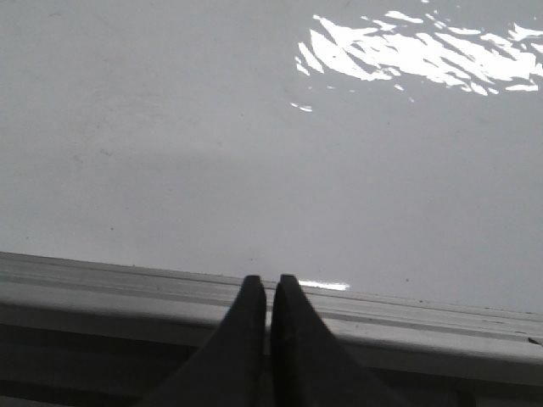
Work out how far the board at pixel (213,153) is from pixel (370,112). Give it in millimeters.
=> around 71 mm
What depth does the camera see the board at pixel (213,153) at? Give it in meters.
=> around 0.175 m
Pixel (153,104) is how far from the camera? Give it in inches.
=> around 7.0 in
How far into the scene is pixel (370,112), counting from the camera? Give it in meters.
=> around 0.184 m
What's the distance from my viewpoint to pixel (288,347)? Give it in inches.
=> around 3.2 in
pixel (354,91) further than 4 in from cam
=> yes
